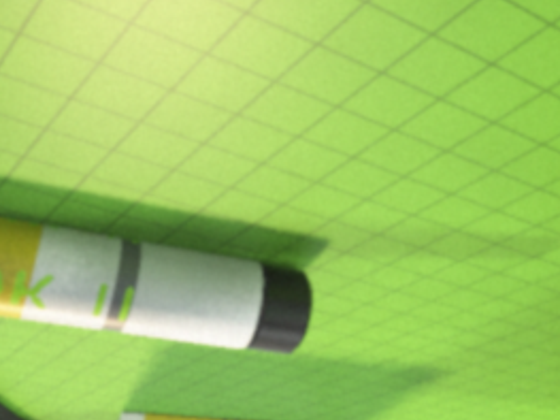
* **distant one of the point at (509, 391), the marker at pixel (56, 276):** The point at (509, 391)
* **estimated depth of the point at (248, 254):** 14 cm
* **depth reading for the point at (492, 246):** 13 cm
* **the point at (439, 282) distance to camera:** 15 cm
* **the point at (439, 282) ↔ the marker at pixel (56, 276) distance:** 6 cm
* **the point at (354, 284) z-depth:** 15 cm
